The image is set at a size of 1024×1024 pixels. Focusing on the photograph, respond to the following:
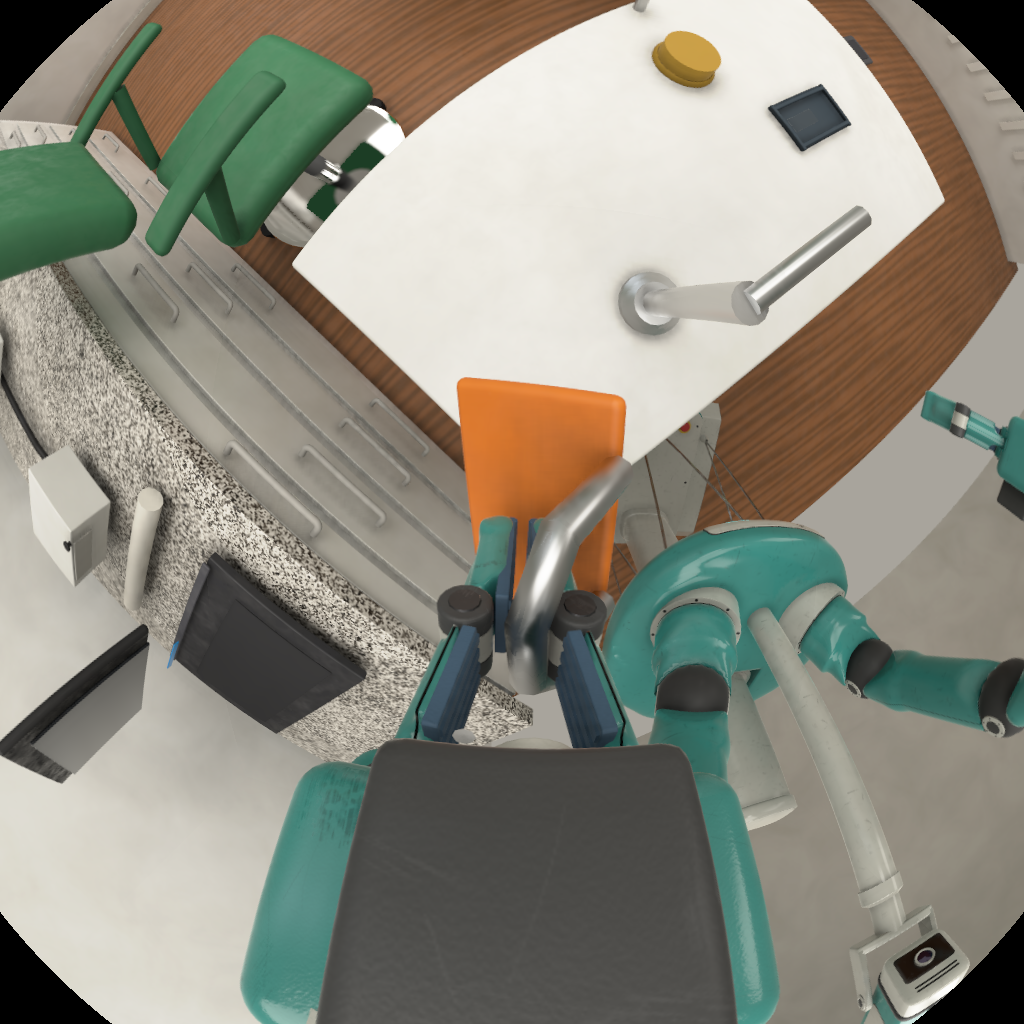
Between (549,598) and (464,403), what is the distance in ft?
0.30

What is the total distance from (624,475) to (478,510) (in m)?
0.08

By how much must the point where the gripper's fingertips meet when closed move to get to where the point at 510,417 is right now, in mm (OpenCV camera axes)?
(-4, -54, 7)

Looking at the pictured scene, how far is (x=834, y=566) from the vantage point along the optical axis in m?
0.55

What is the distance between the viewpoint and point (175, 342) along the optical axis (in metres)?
0.61

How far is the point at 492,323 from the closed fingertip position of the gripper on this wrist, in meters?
0.45

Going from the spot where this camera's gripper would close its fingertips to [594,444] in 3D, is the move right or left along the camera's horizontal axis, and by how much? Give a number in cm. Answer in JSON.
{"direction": "right", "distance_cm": 2.4}

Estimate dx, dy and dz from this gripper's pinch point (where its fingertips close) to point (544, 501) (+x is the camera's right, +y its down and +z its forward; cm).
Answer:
(0.9, -2.3, 1.6)

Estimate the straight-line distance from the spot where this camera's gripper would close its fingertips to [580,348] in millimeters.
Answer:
450

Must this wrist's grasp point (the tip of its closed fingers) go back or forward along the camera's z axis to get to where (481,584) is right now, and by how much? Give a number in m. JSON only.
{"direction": "back", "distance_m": 0.028}

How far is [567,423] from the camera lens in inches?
5.09

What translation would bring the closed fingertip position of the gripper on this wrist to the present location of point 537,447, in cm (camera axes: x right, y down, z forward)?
(0.6, -4.3, 0.6)

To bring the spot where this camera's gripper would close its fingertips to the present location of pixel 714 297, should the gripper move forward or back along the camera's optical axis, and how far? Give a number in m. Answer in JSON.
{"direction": "forward", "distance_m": 0.119}

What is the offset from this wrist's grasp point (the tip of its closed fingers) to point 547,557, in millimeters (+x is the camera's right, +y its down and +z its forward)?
(5, -8, -42)

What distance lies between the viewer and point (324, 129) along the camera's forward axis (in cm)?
48.7

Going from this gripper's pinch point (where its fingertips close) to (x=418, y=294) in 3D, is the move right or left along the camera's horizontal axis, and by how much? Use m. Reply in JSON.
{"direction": "left", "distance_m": 0.131}

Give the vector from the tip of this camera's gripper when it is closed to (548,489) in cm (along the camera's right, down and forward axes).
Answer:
(1.1, -2.8, 1.3)

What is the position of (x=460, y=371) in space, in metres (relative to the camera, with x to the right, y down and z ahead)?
(-0.072, -0.197, 0.524)

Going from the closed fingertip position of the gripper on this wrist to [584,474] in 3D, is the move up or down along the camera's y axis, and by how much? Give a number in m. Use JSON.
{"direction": "up", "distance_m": 0.032}

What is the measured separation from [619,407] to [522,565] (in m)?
0.09
